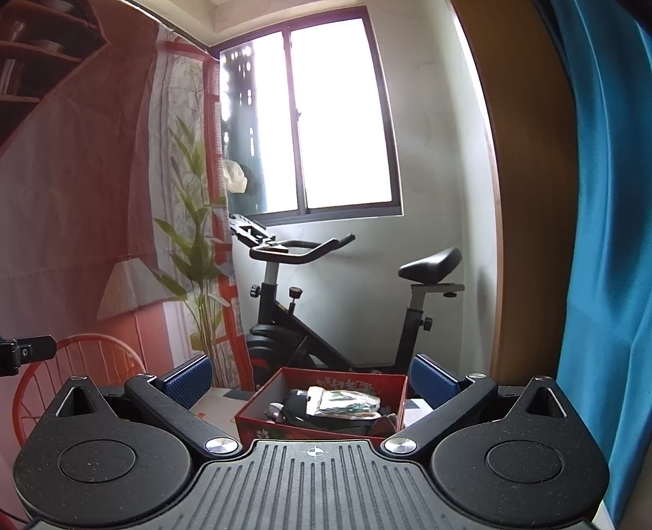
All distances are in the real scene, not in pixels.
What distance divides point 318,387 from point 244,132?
1.530 m

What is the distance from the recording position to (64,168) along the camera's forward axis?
0.429m

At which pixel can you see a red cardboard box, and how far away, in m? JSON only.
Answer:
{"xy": [261, 424], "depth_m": 0.508}

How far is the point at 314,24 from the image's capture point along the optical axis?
131.9cm

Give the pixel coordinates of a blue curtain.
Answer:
[603,204]

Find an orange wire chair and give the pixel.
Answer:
(82, 363)

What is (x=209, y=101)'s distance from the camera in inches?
36.42

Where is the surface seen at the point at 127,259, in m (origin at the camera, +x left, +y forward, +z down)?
(0.440, 0.627, -0.059)

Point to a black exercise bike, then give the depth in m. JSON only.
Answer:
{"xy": [317, 345], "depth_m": 1.212}

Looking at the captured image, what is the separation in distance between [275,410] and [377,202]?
1.204 meters

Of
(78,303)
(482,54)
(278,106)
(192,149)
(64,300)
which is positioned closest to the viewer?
(64,300)

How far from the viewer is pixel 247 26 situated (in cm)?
133.5

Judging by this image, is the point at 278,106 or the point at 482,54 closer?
the point at 482,54

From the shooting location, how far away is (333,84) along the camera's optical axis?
1.398m

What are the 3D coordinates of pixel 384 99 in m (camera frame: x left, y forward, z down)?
(-0.369, 1.326, -0.951)

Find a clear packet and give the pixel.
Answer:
(342, 404)

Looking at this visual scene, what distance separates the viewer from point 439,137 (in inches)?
46.33

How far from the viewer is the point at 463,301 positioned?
1277 millimetres

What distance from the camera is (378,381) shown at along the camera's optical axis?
0.652m

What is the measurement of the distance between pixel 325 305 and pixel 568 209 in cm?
113.5

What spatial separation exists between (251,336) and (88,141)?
993 mm

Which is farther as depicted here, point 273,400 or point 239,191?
point 239,191
